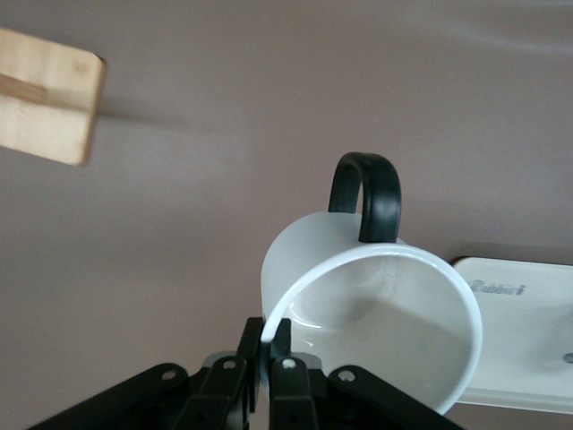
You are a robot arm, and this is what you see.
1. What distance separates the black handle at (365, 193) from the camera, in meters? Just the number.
0.135
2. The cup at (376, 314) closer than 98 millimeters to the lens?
No.
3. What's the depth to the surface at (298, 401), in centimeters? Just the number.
9.2
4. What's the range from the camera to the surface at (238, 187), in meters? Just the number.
0.504
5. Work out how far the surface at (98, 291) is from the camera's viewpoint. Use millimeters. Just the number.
528
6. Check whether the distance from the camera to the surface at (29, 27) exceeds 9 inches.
Yes.
